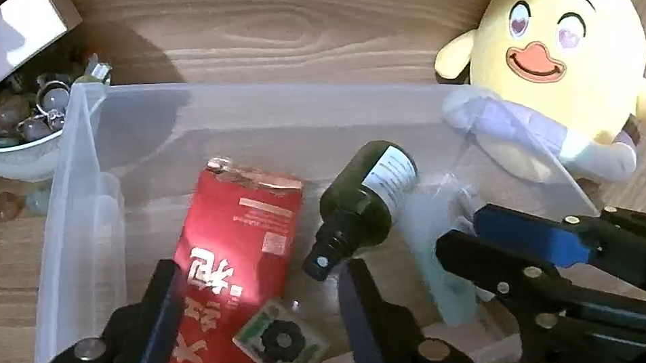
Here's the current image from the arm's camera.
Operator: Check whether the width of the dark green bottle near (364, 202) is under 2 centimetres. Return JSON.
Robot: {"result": false}
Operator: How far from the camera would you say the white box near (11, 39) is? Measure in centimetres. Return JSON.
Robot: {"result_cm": 18.1}
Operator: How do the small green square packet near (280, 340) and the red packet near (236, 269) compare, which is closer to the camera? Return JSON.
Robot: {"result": "small green square packet"}
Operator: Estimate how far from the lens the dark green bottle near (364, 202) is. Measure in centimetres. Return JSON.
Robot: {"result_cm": 20.6}
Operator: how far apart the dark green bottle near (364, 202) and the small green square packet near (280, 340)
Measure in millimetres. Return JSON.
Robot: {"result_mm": 81}
